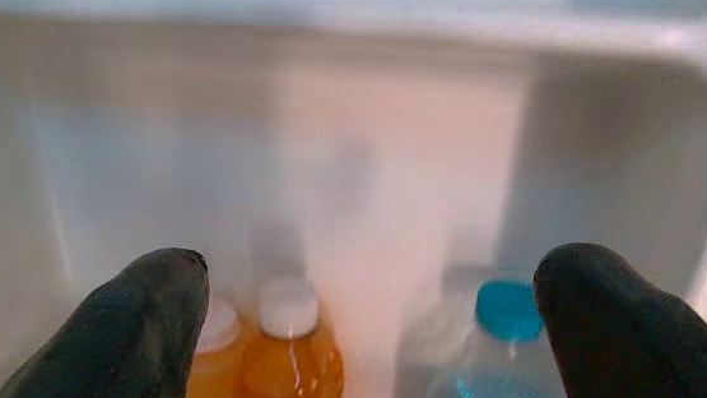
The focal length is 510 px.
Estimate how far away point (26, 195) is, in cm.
29.7
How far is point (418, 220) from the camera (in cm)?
24.6
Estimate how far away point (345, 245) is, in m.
0.262
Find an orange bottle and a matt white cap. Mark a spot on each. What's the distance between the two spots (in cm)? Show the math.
Orange bottle: pixel (291, 378), depth ≈ 25.2 cm
Matt white cap: pixel (288, 300), depth ≈ 24.9 cm
Offset across the image ≈ 3.9 cm
Depth offset = 25.2 − 24.9 = 0.3 cm
Total distance = √(offset across the image² + depth offset²) = √(3.9² + 0.3²) = 3.9 cm
